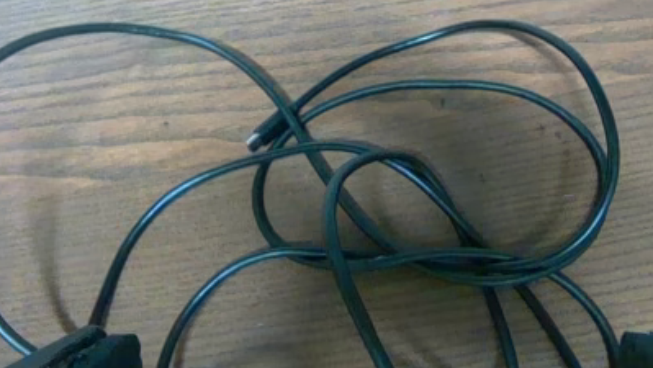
Work out how far the spot at pixel (125, 134) is from the camera's viewpoint.
Answer:
Around 11.2 inches.
When you look at this picture and think about how far things are from the camera, which would you say is nearer, the spot at pixel (185, 41) or the spot at pixel (405, 224)?
Answer:
The spot at pixel (405, 224).
Camera distance of the spot at pixel (477, 359)?
Answer:
Around 8.1 inches.
